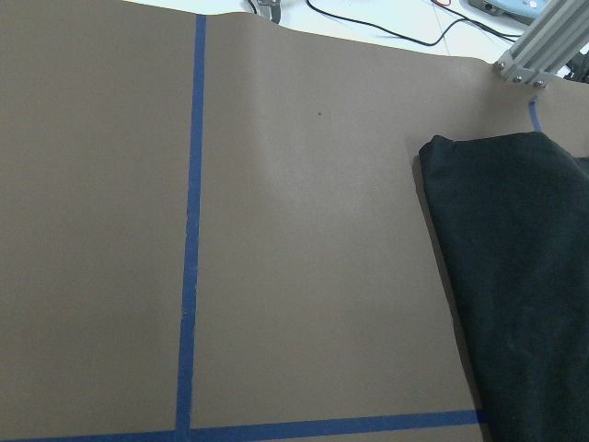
Comparing point (98, 46) with point (1, 122), the object at greater depth is point (98, 46).
From the camera's viewpoint, the closer of point (298, 75) and point (390, 410) is point (390, 410).
The distance from point (287, 261) to point (98, 46) is 0.268 metres.
